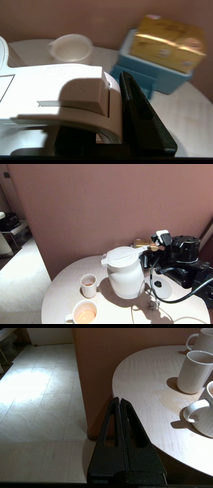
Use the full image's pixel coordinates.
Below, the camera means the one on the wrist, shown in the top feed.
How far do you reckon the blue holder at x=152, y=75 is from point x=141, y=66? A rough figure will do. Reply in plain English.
The direct distance between the blue holder at x=152, y=75 and point x=141, y=66 works out to 37 millimeters.
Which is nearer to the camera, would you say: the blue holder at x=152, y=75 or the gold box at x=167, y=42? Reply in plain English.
Between the blue holder at x=152, y=75 and the gold box at x=167, y=42, the one that comes first in depth is the gold box.
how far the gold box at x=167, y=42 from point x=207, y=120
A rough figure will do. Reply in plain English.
Between the gold box at x=167, y=42 and point x=207, y=120, the distance is 228 millimeters.
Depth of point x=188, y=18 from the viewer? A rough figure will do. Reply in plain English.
Point x=188, y=18 is at a depth of 377 millimeters.
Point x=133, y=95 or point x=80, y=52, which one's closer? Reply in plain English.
When point x=80, y=52 and point x=133, y=95 are compared by distance to the camera, the closer is point x=133, y=95.
